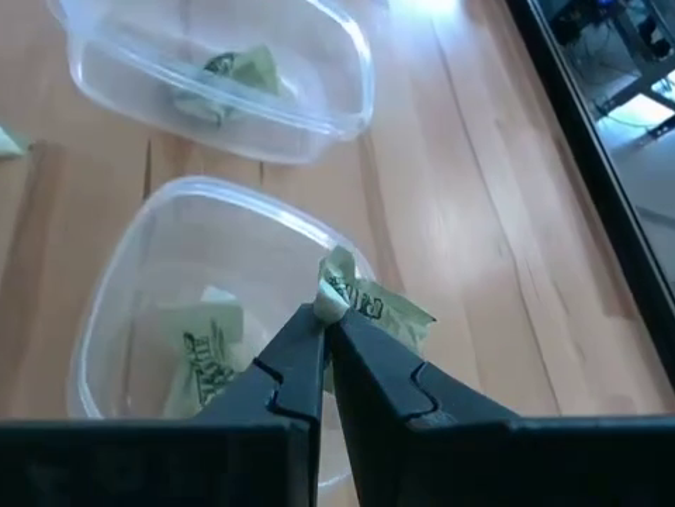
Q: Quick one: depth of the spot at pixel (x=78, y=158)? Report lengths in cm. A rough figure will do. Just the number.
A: 18
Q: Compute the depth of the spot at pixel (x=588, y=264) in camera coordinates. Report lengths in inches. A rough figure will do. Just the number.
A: 14
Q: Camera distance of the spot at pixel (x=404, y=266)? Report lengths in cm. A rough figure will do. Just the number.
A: 25
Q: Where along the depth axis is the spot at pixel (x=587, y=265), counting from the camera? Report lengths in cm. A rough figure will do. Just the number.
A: 35
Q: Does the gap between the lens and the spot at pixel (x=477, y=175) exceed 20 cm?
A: Yes.
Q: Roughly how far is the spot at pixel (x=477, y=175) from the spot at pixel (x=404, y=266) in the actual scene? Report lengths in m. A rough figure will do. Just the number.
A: 0.12
